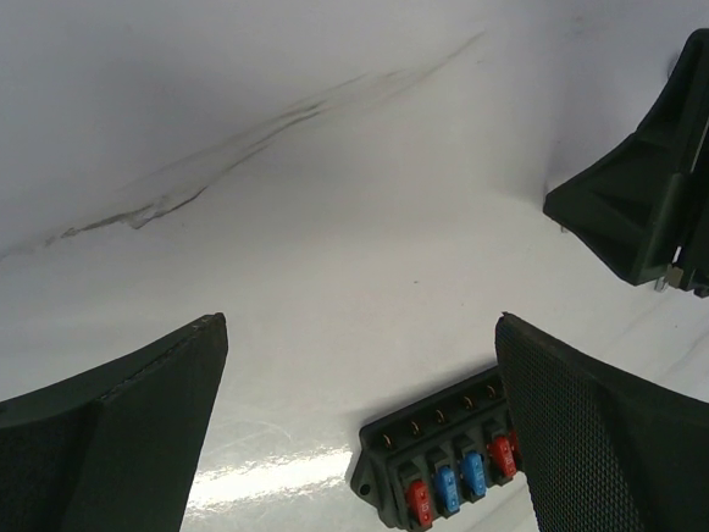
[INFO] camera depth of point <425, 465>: 21.4 centimetres
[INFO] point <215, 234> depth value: 19.8 centimetres
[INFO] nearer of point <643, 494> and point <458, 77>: Point <643, 494>
